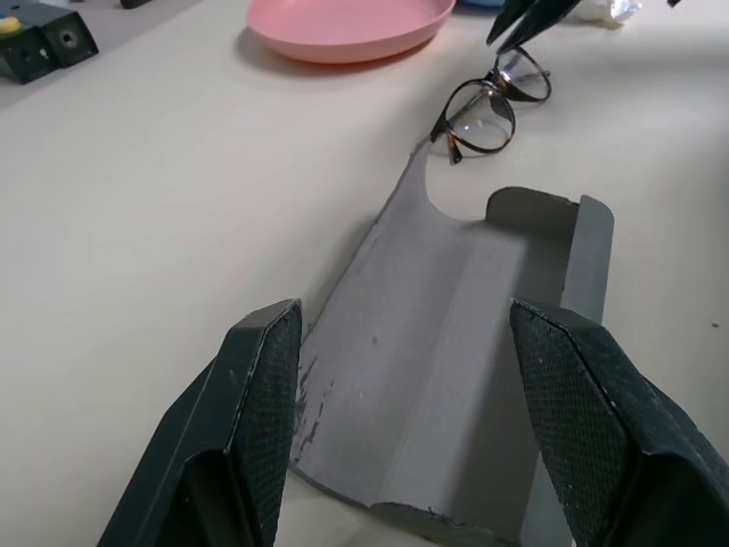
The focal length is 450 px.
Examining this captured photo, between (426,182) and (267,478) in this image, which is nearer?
(267,478)

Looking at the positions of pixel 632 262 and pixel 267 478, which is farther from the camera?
pixel 632 262

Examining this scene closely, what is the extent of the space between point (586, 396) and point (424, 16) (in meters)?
0.41

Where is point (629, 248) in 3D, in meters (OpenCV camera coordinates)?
(0.122, -0.012, 0.206)

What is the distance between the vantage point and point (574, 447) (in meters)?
0.07

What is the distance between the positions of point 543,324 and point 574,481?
0.03 metres

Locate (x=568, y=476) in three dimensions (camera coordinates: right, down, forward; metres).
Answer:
(0.035, 0.035, 0.076)

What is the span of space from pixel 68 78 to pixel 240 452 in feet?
1.57

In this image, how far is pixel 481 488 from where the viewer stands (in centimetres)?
14.4

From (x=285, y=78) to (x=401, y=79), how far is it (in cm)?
9.4

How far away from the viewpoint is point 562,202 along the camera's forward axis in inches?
7.76

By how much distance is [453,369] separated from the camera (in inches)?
6.83

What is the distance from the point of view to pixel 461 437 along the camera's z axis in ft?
0.51

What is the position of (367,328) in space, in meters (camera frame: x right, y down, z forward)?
(0.001, 0.023, 0.190)

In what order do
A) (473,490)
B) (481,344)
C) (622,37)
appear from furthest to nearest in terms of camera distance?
(622,37), (481,344), (473,490)

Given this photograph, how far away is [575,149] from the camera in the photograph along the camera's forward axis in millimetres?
261

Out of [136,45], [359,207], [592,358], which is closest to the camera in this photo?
[592,358]

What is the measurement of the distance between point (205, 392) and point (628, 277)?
0.618ft

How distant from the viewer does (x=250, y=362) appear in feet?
0.23

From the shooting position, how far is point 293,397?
0.09m

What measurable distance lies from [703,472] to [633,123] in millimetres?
276

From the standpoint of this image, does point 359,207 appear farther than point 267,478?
Yes

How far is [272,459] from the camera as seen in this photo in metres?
0.07
